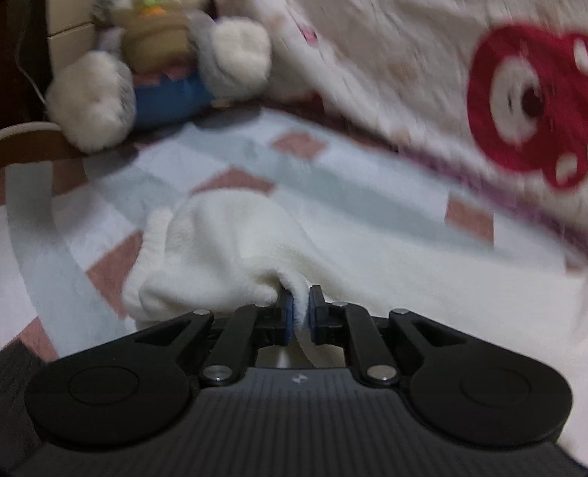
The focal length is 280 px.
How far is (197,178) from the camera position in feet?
0.975

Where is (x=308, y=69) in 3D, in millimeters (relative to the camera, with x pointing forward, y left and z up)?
(366, -21, 252)

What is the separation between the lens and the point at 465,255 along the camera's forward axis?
0.248m

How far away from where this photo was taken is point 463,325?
0.624ft

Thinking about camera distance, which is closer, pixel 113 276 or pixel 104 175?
pixel 113 276

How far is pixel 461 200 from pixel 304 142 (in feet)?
0.746

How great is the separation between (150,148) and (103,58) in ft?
0.501

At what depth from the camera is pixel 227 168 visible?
1.032 ft

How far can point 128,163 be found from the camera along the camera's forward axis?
1.025ft

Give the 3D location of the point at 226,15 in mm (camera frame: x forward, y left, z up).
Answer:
(357, 118, 381)

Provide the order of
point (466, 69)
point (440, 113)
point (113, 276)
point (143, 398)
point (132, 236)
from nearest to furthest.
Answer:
point (143, 398) < point (113, 276) < point (132, 236) < point (466, 69) < point (440, 113)

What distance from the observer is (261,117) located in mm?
419

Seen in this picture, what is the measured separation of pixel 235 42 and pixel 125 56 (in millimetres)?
147

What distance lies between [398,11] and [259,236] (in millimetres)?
362

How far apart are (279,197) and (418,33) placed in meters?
0.298

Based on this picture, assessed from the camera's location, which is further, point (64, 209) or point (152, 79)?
point (152, 79)

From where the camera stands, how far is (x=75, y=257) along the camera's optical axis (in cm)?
20.4

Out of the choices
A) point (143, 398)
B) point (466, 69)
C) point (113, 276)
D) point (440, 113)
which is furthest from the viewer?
point (440, 113)

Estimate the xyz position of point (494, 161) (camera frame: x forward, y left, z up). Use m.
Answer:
(0.314, -0.286, 0.106)

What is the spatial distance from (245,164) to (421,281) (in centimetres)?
23.2

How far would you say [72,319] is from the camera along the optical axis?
0.162m

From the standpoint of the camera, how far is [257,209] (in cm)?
20.0
